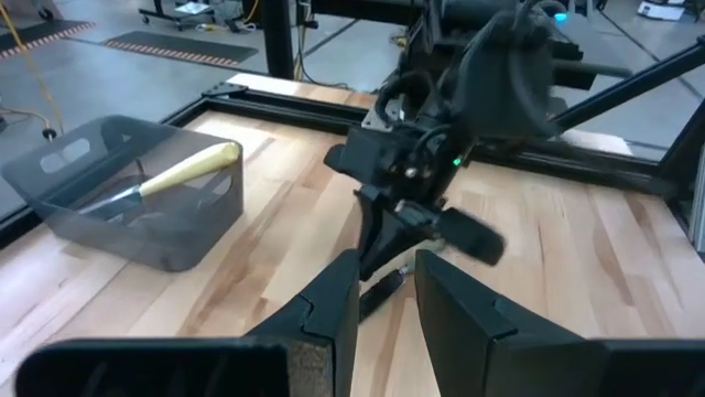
### how much do we shift the wrist sideways to center the fingers on the handle at (x=218, y=154)
Left: 148 millimeters

### 200 millimeters forward along the gripper axis — would that still leave it short of the handle at (x=218, y=154)? Reply YES or NO.
YES

